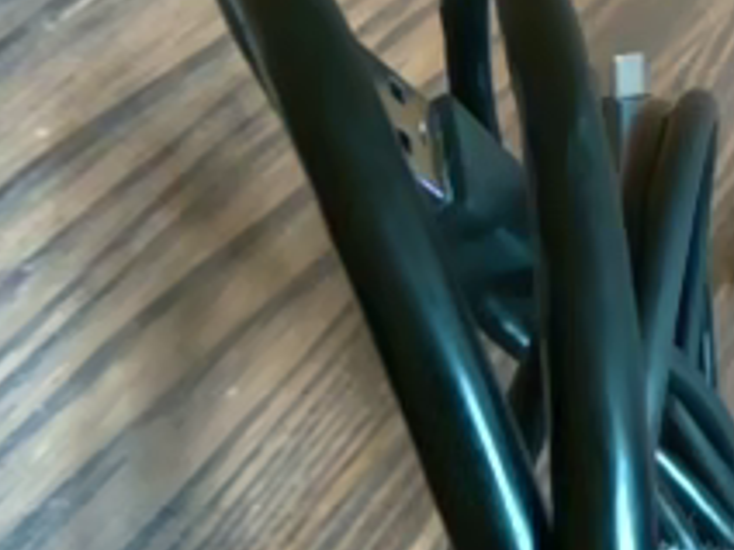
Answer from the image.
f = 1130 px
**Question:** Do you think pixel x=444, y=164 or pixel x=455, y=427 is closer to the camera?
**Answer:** Pixel x=455, y=427.

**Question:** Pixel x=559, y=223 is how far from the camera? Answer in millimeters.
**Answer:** 74 mm.

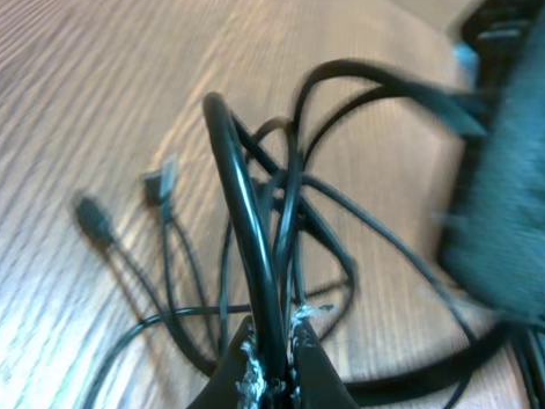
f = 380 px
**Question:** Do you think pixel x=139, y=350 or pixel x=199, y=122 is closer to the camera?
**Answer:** Pixel x=139, y=350.

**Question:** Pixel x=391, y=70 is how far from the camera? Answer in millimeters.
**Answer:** 569 mm.

